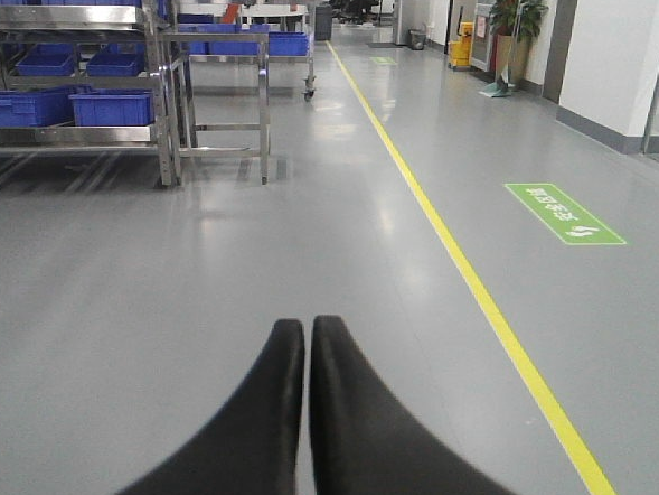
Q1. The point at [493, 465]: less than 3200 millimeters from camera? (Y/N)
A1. Y

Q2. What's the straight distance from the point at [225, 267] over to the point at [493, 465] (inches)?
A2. Around 47.0 inches

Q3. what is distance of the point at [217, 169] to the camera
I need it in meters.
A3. Around 3.189 meters

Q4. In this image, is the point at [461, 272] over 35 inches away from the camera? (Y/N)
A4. Y

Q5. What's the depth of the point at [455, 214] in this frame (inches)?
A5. Around 104.5 inches

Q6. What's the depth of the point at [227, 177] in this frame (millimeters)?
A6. Around 3066 millimeters

